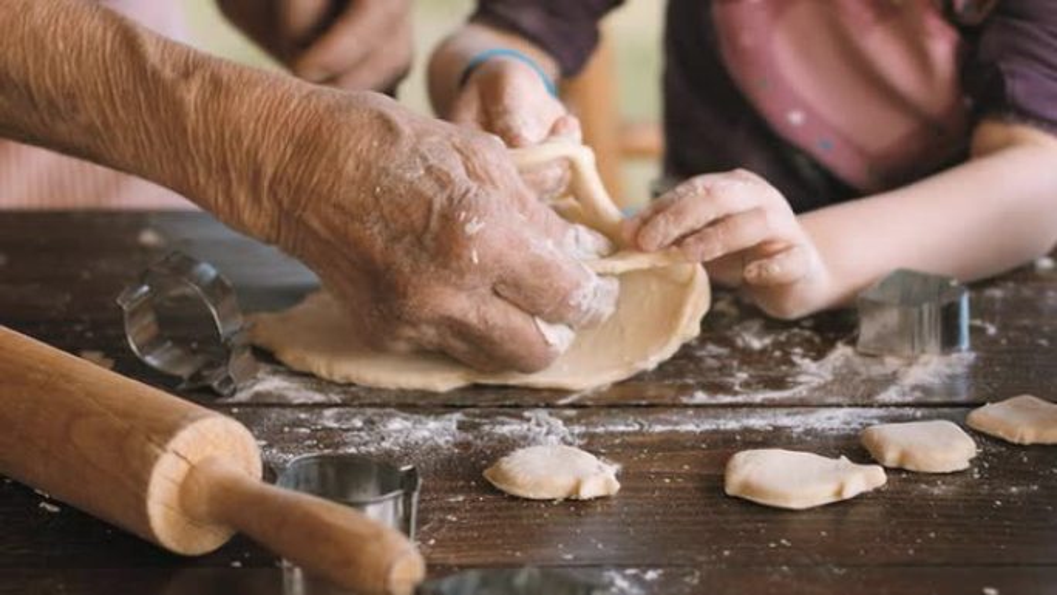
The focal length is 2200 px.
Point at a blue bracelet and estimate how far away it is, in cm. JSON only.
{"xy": [506, 54], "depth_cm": 120.1}
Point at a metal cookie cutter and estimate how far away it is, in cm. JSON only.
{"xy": [189, 325], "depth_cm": 106.8}
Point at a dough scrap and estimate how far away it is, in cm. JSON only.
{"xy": [584, 365], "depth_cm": 100.4}
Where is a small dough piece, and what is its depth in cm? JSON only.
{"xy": [798, 478], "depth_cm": 86.6}
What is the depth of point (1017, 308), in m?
1.10
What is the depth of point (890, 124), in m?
1.23
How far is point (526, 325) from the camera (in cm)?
95.8
